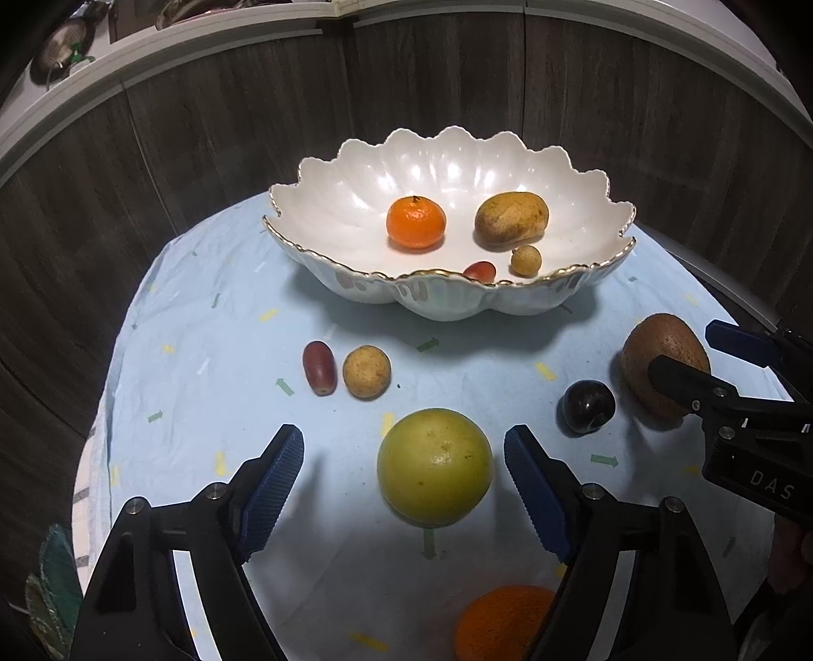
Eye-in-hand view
If this picture were projected onto a translucent screen, which side would the cloth at (204, 380) be on for someone watching from behind it: left or right?
Answer:
right
Starting at the middle of the photo, does the path to the cloth at (204, 380) head towards or away from the right border?
Answer:
away from
